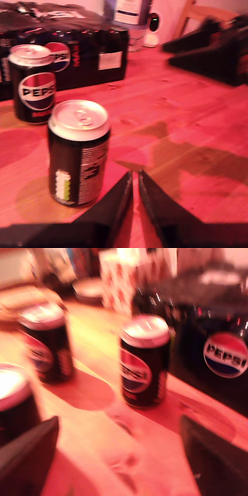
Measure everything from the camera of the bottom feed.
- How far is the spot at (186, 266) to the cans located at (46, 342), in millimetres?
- 374 millimetres.
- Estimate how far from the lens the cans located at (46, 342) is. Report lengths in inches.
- 13.4 inches.
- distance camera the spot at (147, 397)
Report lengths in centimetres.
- 32.7 centimetres.
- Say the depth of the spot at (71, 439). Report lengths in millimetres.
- 307 millimetres.
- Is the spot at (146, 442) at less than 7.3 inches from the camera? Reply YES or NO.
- NO.
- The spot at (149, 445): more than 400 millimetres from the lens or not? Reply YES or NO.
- NO.
